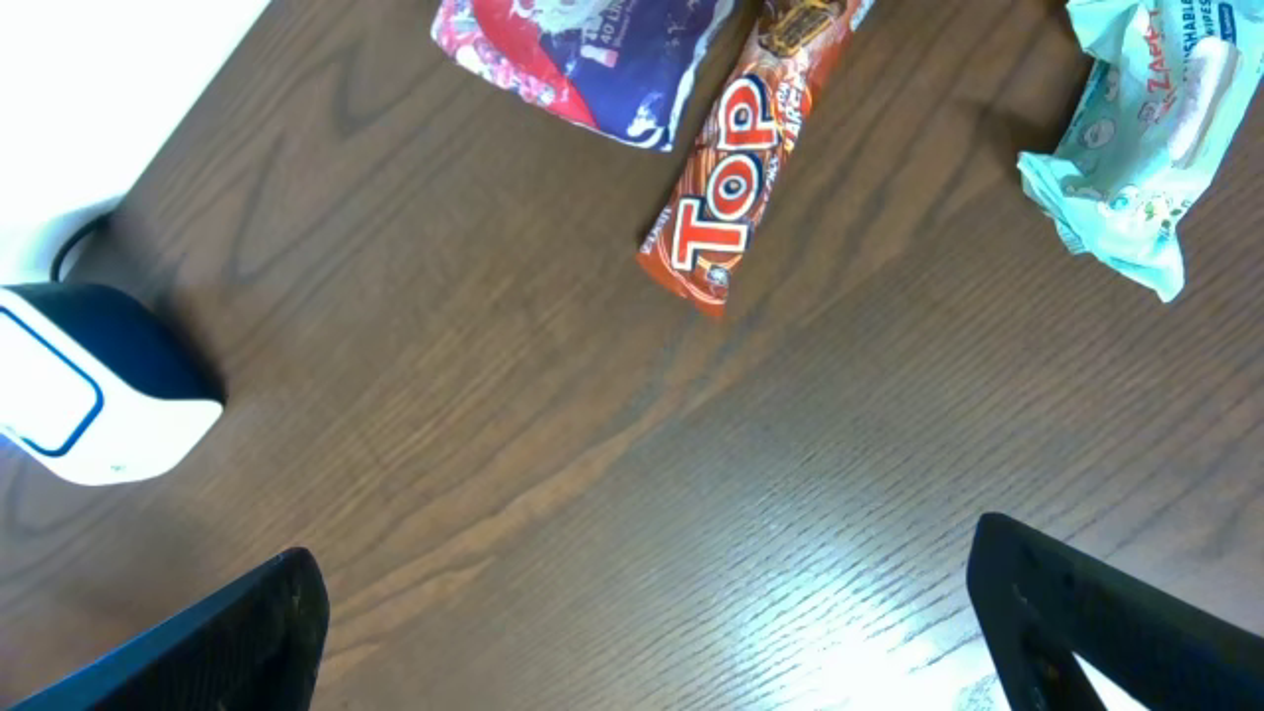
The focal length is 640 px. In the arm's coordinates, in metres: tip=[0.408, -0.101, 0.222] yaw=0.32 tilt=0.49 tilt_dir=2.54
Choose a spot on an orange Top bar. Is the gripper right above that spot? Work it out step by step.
Orange Top bar: pixel (741, 168)
Spot straight below the gripper: (774, 404)
Gap right in the picture ~ -0.013 m
Gap up in the picture ~ 0.110 m
Picture right, in the arm's axes = (cos(yaw), sin(yaw)) = (cos(0.32), sin(0.32)) = (0.949, 0.315)
Picture up, in the arm's axes = (-sin(yaw), cos(yaw)) = (-0.315, 0.949)
Move = gap right * picture right + gap up * picture up = -0.013 * (0.949, 0.315) + 0.110 * (-0.315, 0.949) = (-0.047, 0.100) m
New position = tip + move = (0.408, -0.101) + (-0.047, 0.100) = (0.361, -0.001) m
Distance to move = sqrt((-0.047)**2 + 0.100**2) = 0.110 m
Lined up (within 0.02 m)? 0.110 >= 0.02, so no
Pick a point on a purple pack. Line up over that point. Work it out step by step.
Purple pack: pixel (573, 48)
Spot straight below the gripper: (774, 404)
Gap right in the picture ~ -0.078 m
Gap up in the picture ~ 0.155 m
Picture right, in the arm's axes = (cos(yaw), sin(yaw)) = (cos(0.32), sin(0.32)) = (0.949, 0.315)
Picture up, in the arm's axes = (-sin(yaw), cos(yaw)) = (-0.315, 0.949)
Move = gap right * picture right + gap up * picture up = -0.078 * (0.949, 0.315) + 0.155 * (-0.315, 0.949) = (-0.123, 0.123) m
New position = tip + move = (0.408, -0.101) + (-0.123, 0.123) = (0.285, 0.022) m
Distance to move = sqrt((-0.123)**2 + 0.123**2) = 0.174 m
Lined up before moving (within 0.02 m)? 0.174 >= 0.02, so no
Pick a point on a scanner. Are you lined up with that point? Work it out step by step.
Scanner: pixel (91, 386)
Spot straight below the gripper: (774, 404)
Gap right in the picture ~ -0.379 m
Gap up in the picture ~ 0.003 m
Picture right, in the arm's axes = (cos(yaw), sin(yaw)) = (cos(0.32), sin(0.32)) = (0.949, 0.315)
Picture up, in the arm's axes = (-sin(yaw), cos(yaw)) = (-0.315, 0.949)
Move = gap right * picture right + gap up * picture up = -0.379 * (0.949, 0.315) + 0.003 * (-0.315, 0.949) = (-0.361, -0.117) m
New position = tip + move = (0.408, -0.101) + (-0.361, -0.117) = (0.047, -0.218) m
Distance to move = sqrt((-0.361)**2 + (-0.117)**2) = 0.379 m
Lined up (within 0.02 m)? 0.379 >= 0.02, so no
